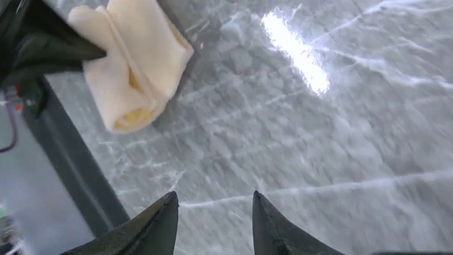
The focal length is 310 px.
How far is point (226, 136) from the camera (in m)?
0.280
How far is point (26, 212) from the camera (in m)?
0.696
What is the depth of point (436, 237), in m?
0.197
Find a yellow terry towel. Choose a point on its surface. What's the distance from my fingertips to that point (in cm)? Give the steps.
Where the fingertips would meet: at (213, 200), depth ~ 14.9 cm
Yellow terry towel: at (133, 83), depth ~ 30.1 cm
Forward = object depth - fingertip depth = 30.1 - 14.9 = 15.2 cm
Right of the fingertips ~ -8.3 cm
Down from the fingertips ~ -9.4 cm
Total distance = sqrt(forward**2 + right**2 + down**2) = sqrt(15.2**2 + (-8.3)**2 + (-9.4)**2) = 19.7 cm
